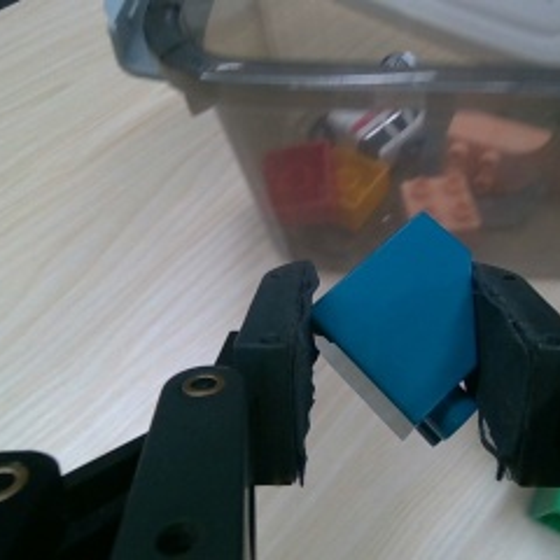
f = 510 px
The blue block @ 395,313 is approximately 0.03 metres in width.
